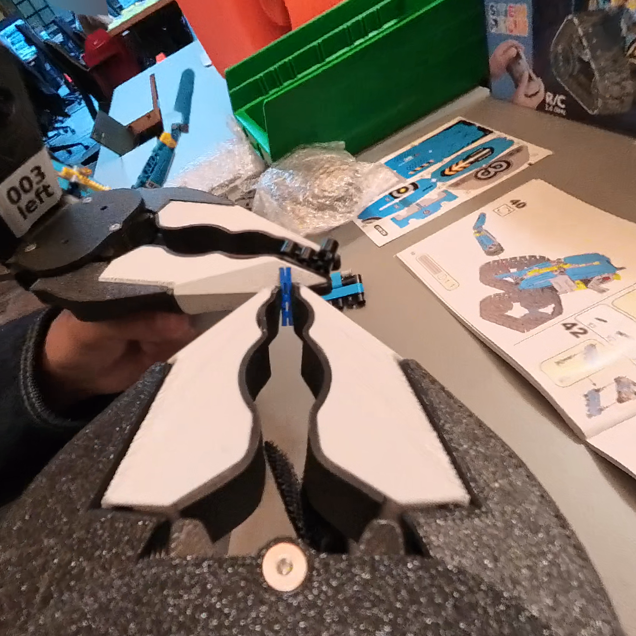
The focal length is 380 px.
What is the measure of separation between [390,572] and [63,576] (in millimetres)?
46

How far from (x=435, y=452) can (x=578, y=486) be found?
15.8 centimetres

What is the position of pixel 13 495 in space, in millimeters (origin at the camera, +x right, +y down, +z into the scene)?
(-226, 132, 258)

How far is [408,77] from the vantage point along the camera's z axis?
1.381 ft

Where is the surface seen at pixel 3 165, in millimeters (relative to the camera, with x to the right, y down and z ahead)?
(-143, -69, 161)

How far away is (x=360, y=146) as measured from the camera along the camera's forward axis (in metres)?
0.453

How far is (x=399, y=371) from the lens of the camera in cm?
9.3

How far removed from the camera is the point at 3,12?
15.286 ft

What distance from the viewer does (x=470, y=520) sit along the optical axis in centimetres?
6.2

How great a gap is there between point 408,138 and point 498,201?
164 mm

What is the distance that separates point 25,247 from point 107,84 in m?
3.128

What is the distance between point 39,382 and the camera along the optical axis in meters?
0.233

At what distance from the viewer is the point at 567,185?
0.313m

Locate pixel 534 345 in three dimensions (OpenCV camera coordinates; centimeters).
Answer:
(12.2, 1.7, 22.4)

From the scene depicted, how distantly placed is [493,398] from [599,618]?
0.182 m

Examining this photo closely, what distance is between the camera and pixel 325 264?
15.8cm

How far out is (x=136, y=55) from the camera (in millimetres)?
2675

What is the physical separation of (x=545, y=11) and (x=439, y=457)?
1.327 ft
